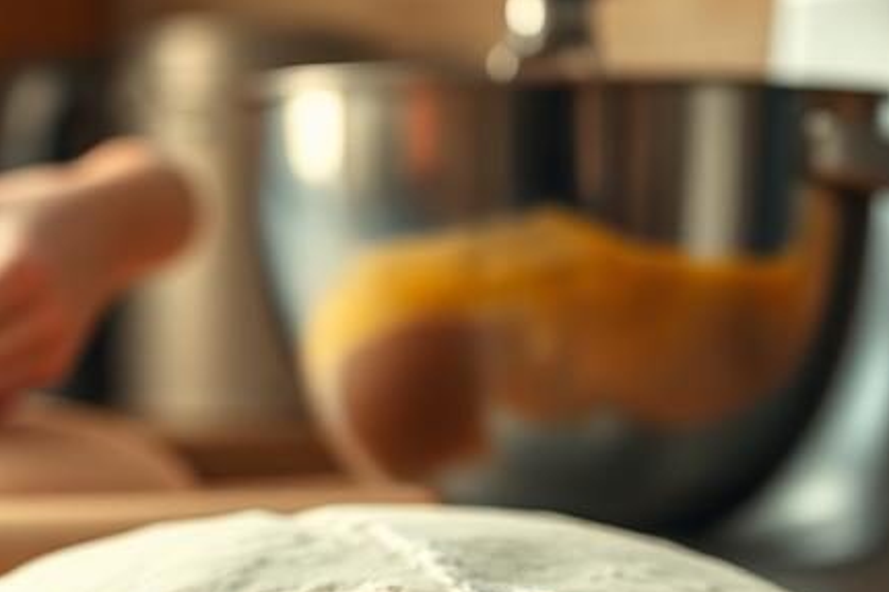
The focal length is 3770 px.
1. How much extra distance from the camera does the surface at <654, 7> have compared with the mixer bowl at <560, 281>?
79.0 cm
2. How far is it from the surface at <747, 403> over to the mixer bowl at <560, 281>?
7.3 cm
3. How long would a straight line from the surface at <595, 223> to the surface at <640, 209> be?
1.5 cm
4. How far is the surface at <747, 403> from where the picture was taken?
118.0 cm
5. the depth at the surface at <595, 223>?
116.0 cm
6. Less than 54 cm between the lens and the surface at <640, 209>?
no
